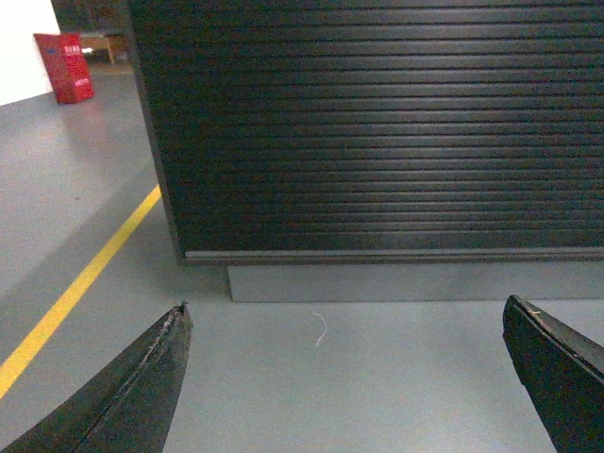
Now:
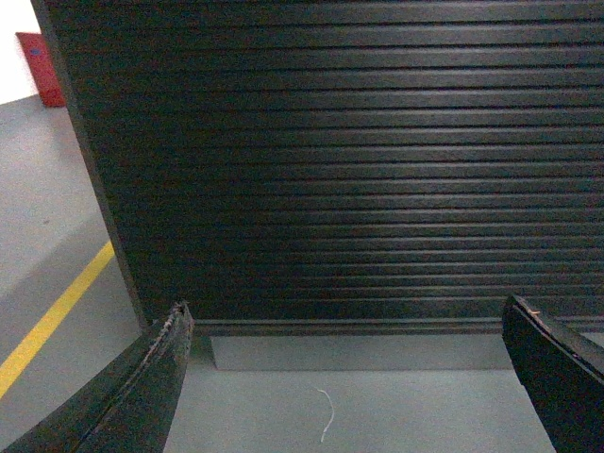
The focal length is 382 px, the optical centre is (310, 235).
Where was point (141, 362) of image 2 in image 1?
on the gripper
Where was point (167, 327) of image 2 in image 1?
on the gripper
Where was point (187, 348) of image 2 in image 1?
on the gripper
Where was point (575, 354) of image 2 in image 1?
on the gripper
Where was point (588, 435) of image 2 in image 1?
on the gripper
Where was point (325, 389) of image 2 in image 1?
[322, 313]
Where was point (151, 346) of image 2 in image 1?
on the gripper
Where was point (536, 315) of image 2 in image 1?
on the gripper
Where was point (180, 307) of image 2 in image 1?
on the gripper
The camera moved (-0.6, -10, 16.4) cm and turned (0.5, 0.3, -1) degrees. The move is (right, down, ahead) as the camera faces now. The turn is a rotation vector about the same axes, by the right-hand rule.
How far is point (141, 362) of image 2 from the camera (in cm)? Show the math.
In image 1: it moves with the camera, so can't triangulate
Depth ~ 7.7 cm
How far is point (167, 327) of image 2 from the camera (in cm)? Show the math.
In image 1: it moves with the camera, so can't triangulate
Depth ~ 8.8 cm
